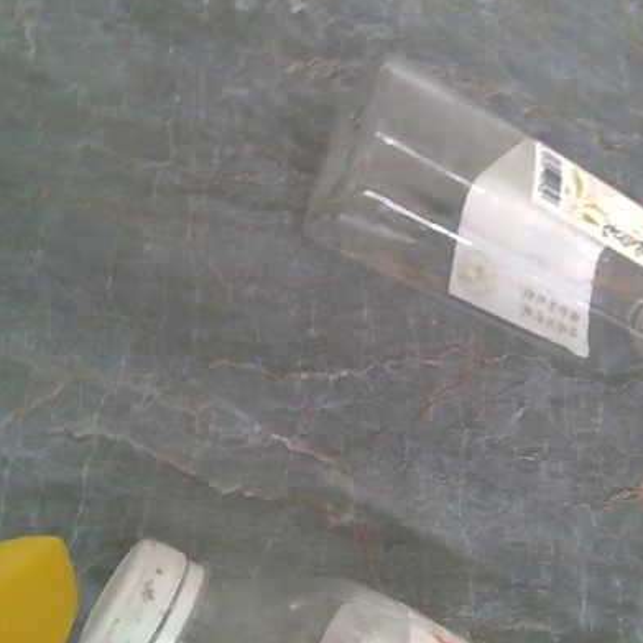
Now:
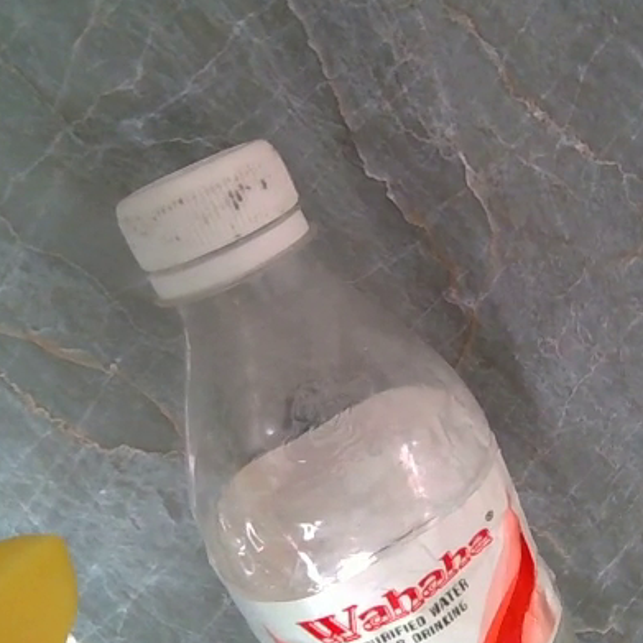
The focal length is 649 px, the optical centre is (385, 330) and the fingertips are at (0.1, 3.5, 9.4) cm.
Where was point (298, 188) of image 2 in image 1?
[183, 547]
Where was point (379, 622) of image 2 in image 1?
out of view
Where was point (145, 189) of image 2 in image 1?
[91, 625]
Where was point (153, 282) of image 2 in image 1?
out of view
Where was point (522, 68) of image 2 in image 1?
[274, 359]
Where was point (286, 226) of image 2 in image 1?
[189, 581]
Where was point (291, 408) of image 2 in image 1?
out of view
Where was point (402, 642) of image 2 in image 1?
out of view
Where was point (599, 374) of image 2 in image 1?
[467, 492]
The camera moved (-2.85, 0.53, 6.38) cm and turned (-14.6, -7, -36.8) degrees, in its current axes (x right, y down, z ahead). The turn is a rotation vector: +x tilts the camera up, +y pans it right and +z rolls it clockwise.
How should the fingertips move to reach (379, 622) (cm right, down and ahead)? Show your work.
In image 1: out of view, so can't triangulate
Depth by eye ≈ 11.8 cm
Right of the camera = (x − centre x) × depth ÷ focal length = (379 − 385) × 11.8 ÷ 649 = -0.1 cm
Down from the camera = (y − centre y) × depth ÷ focal length = (622 − 330) × 11.8 ÷ 649 = 5.3 cm
Offset = (right, down, depth) − fingertips = (-0.1, 5.3, 11.8) − (0.1, 3.5, 9.4) = (-0.2, 1.8, 2.4) cm
Between the fingers? no
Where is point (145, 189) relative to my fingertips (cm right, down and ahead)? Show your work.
In image 1: (91, 625)
Lens distortion: small
Corrected for the turn = (91, 625) rotated by (14.6, 7, 36.8) degrees = (131, 259)
Disparity in y = 259 − 189 = 70 px
Pixels from centre = 259 − 330 = -71 px
Depth = (focal length × move down − pixels from centre × move ahead) ÷ disparity = (649 × 0.53 − (-71) × 6.38) ÷ 70 = (343.97 − (-452.98)) ÷ 70 = 796.95 ÷ 70 = 11.4 cm
Right of the camera = (x − centre x) × depth ÷ focal length = (145 − 385) × 11.4 ÷ 649 = -4.2 cm
Down from the camera = (y − centre y) × depth ÷ focal length = (189 − 330) × 11.4 ÷ 649 = -2.5 cm
Offset = (right, down, depth) − fingertips = (-4.2, -2.5, 11.4) − (0.1, 3.5, 9.4) = (-4.3, -6.0, 2.0) cm
Between the fingers? no
